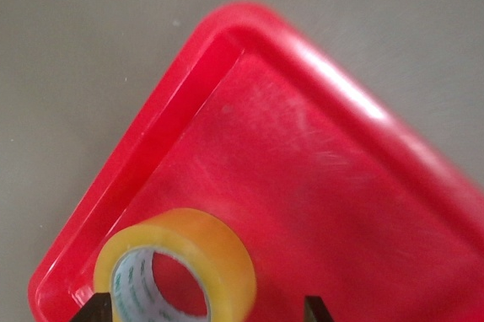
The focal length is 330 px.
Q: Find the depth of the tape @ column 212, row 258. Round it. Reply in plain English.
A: Looks like 21 cm.
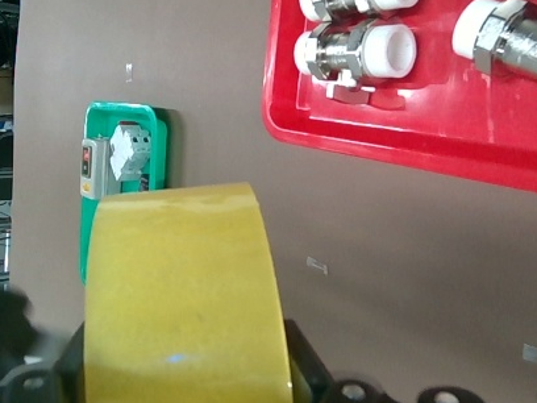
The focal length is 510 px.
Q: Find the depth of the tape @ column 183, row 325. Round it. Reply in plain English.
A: Looks like 12 cm.
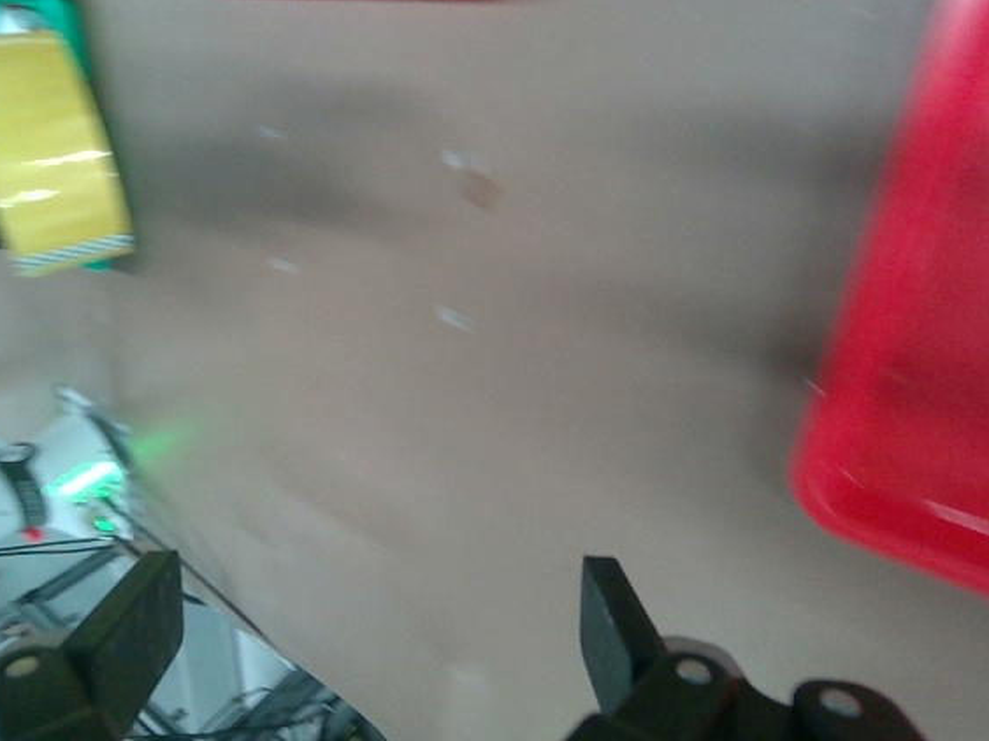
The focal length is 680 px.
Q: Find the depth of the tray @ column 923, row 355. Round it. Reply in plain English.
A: Looks like 37 cm.
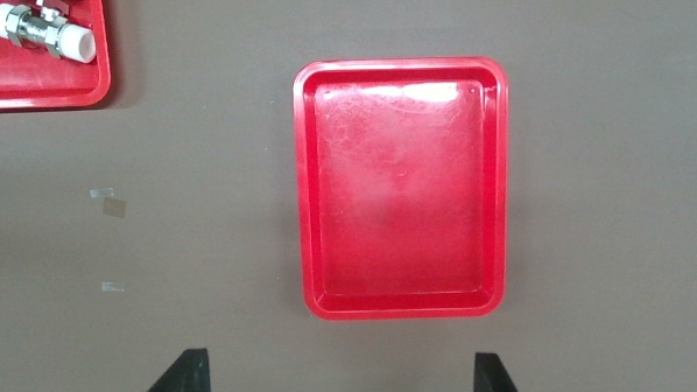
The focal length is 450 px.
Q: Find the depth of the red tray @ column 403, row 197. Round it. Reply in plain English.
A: Looks like 60 cm.
